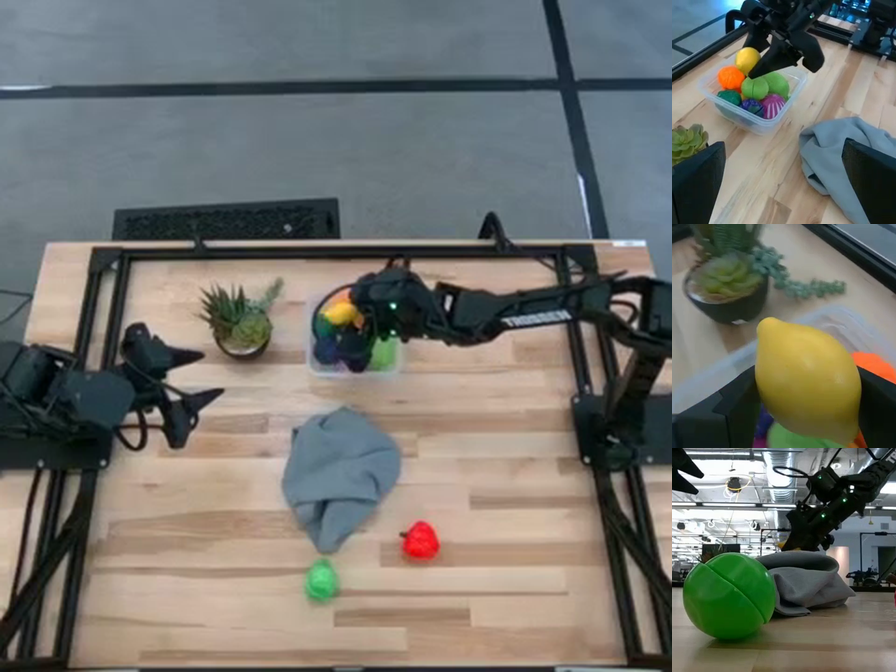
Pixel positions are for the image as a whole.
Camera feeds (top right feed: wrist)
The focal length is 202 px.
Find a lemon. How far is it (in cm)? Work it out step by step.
Pixel: (747, 60)
Endpoints: (738, 68), (754, 49)
Span in pixels = √((754 − 738)² + (68 − 49)²) = 25 px
Physical span ≈ 4.2 cm
Distance = focal length × physical span ÷ span in pixels = 202 × 4.2 ÷ 25 = 33.9 cm
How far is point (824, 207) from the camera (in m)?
0.306
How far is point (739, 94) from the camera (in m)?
0.391
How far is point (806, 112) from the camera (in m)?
0.436
